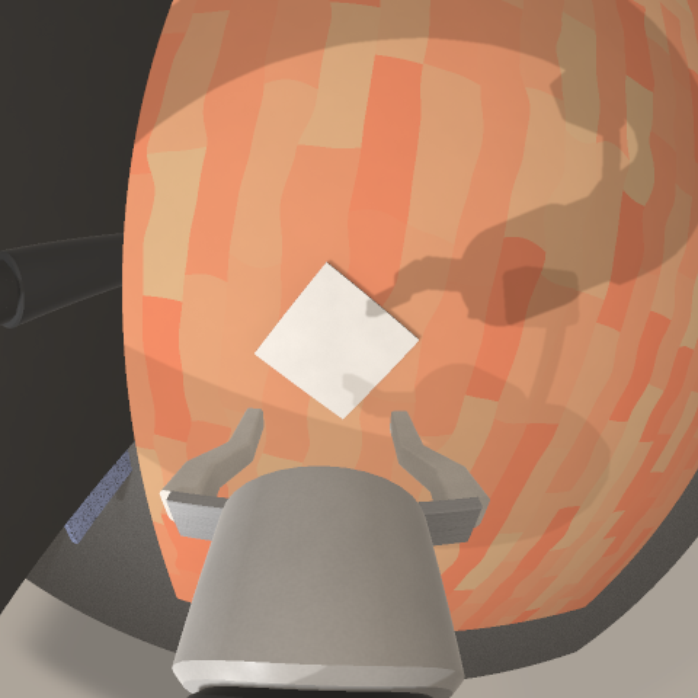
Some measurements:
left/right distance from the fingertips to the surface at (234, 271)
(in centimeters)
About 7.5 cm left.
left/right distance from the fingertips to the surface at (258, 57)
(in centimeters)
About 5.6 cm left.
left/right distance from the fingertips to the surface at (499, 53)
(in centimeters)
About 14.0 cm right.
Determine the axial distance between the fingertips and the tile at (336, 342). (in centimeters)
Roughly 10.5 cm.
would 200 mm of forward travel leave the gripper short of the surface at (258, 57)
No.
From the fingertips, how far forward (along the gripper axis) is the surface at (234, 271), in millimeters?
113 mm more.
